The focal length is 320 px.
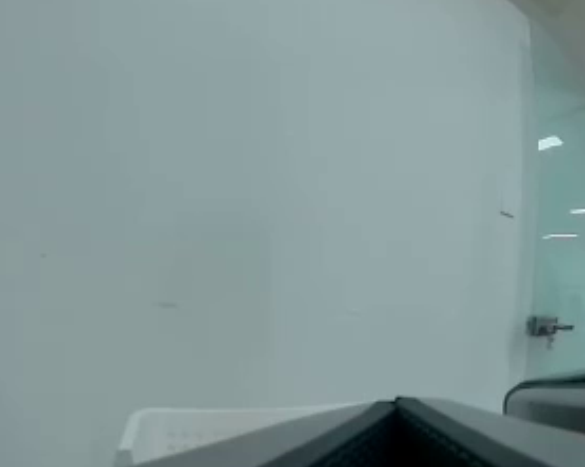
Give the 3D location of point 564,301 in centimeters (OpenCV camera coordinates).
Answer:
(115.7, 30.4, 102.9)

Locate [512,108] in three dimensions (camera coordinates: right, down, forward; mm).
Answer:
(866, -535, 1048)

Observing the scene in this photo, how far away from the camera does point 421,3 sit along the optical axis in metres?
0.95

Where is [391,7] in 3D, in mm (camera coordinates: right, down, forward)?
(288, -775, 918)

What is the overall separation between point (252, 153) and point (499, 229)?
87.7 cm

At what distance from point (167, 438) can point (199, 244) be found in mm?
452

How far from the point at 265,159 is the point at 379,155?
0.32 meters

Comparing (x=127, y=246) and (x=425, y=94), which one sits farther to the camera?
(x=425, y=94)

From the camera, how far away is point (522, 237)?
1016 millimetres

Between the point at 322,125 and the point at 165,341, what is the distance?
2.106ft

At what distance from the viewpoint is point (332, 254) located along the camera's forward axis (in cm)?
81.8

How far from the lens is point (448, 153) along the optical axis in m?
0.94

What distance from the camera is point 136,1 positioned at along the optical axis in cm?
72.3

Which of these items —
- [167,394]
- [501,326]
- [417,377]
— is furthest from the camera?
[501,326]

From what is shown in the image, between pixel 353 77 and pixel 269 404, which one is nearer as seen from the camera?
pixel 269 404

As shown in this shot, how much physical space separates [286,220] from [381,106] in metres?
0.45

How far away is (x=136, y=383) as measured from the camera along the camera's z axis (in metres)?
0.68

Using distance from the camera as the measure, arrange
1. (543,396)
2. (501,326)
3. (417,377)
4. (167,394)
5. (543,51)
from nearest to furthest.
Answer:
(543,396) → (167,394) → (417,377) → (501,326) → (543,51)

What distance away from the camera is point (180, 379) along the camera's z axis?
706mm

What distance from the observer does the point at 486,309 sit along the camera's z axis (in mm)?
946

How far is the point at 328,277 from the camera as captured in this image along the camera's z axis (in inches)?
31.94

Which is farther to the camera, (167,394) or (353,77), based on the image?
(353,77)

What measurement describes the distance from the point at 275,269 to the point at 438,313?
1.704ft
